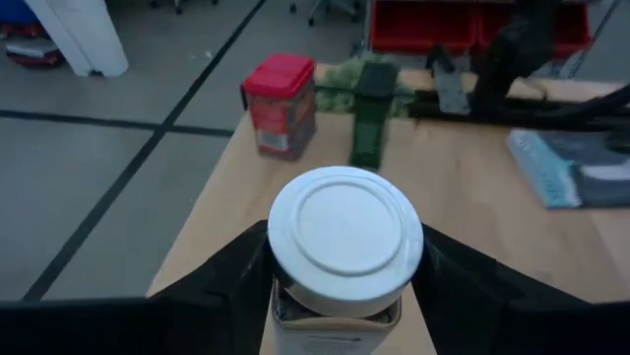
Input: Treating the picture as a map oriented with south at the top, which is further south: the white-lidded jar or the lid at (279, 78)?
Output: The lid
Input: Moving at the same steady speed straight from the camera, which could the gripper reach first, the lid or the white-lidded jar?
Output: The white-lidded jar
